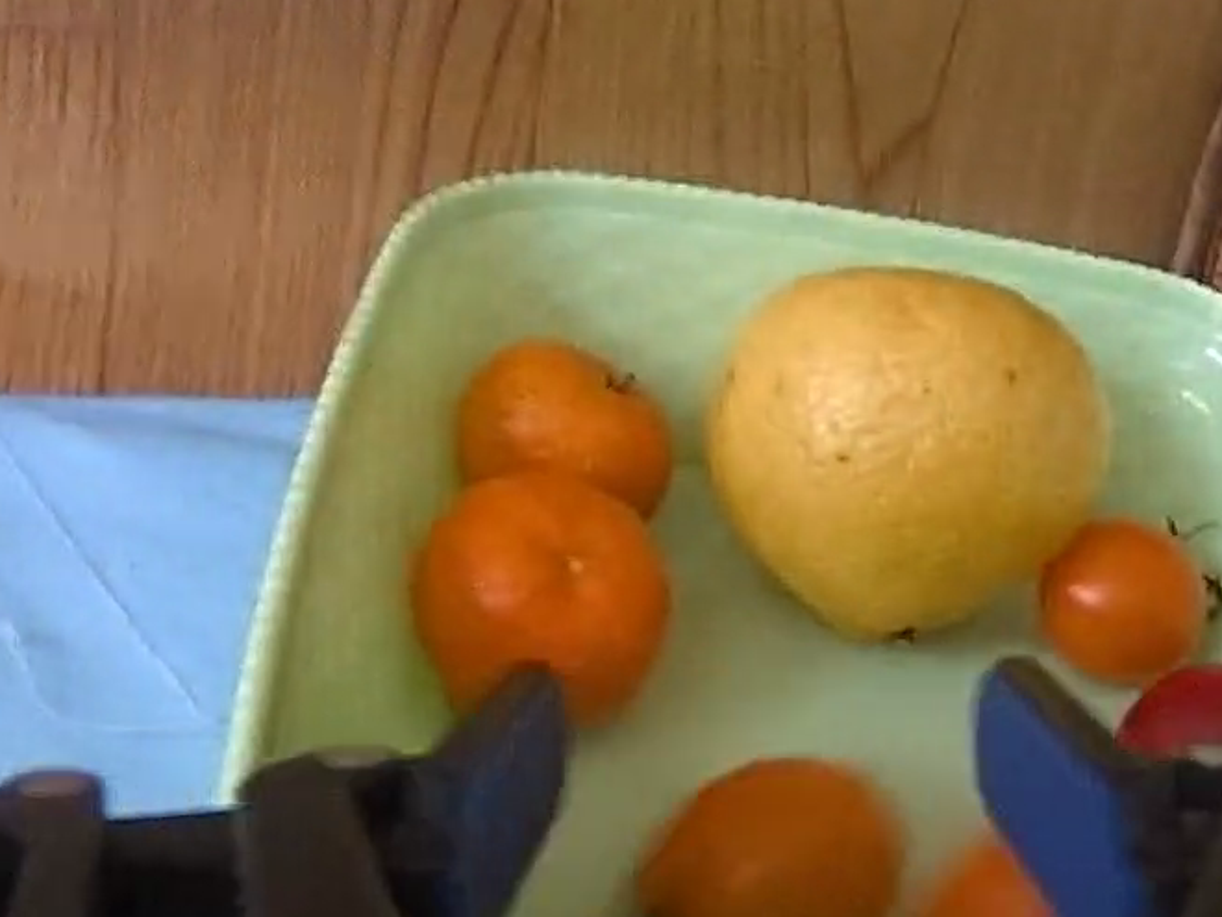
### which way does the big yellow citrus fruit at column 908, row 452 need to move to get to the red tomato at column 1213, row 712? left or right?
right

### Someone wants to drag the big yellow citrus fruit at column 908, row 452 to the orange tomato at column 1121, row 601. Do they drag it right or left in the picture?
right

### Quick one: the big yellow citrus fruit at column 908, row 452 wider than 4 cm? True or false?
true

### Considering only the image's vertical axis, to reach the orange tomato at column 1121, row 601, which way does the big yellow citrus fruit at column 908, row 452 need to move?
down

